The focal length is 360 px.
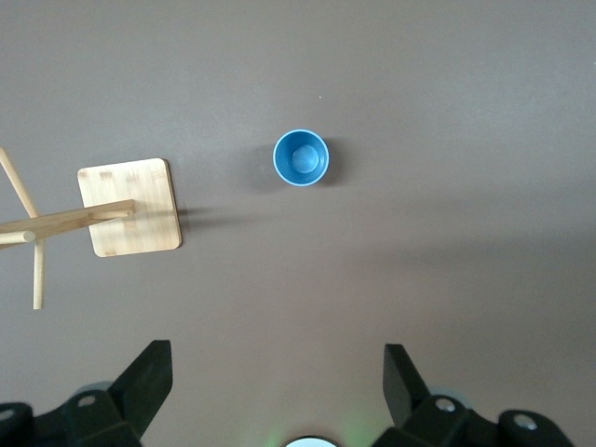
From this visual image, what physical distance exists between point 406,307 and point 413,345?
7.6 centimetres

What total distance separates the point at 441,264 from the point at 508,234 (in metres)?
0.124

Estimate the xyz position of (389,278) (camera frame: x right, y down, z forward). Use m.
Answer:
(0.157, 0.091, 0.640)

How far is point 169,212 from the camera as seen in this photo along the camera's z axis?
62.9 cm

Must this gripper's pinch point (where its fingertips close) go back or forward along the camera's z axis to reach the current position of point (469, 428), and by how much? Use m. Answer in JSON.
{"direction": "back", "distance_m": 0.065}

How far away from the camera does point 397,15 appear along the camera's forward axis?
1.851 ft

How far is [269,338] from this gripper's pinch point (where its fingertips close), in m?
0.530

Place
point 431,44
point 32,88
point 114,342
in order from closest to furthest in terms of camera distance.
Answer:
point 431,44, point 32,88, point 114,342

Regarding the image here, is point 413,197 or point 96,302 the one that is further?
point 96,302

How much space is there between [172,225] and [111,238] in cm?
11.6

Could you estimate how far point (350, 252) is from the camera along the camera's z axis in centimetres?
63.6

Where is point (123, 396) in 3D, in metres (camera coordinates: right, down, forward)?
(-0.057, 0.054, 0.114)

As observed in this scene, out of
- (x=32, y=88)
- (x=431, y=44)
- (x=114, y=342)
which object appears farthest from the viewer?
(x=114, y=342)

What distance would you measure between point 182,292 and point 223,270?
0.290 ft

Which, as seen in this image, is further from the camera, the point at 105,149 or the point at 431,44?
the point at 105,149

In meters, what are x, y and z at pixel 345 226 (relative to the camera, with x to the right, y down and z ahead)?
(0.076, -0.001, 0.628)

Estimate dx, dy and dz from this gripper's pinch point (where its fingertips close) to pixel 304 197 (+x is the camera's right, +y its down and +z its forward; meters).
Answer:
(0.017, -0.113, 0.458)

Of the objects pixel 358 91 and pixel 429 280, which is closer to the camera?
pixel 358 91

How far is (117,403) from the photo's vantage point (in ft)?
0.368

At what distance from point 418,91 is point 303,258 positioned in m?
0.338

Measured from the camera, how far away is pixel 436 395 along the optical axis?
109 millimetres

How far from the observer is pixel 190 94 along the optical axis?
1.969 ft

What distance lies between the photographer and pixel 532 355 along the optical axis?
654 millimetres

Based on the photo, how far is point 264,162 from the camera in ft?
2.019

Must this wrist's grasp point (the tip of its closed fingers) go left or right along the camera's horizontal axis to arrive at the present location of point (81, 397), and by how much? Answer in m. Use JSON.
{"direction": "left", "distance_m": 0.054}

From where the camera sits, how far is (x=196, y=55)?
588 millimetres

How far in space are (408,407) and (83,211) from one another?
19.90 inches
